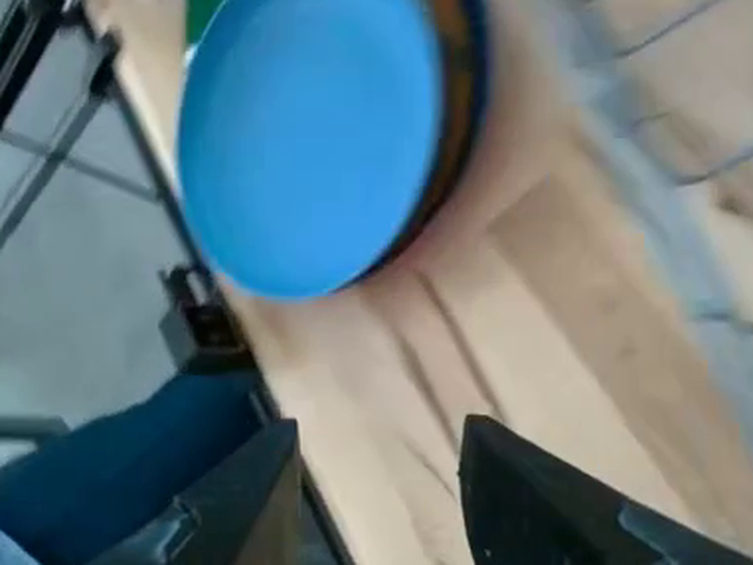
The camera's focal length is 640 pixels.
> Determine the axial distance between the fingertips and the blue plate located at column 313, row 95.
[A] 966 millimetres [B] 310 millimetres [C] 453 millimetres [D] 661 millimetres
[B]
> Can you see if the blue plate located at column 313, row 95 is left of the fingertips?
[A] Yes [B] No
[A]
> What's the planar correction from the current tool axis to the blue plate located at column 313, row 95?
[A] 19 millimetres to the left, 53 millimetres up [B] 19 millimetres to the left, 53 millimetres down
[A]
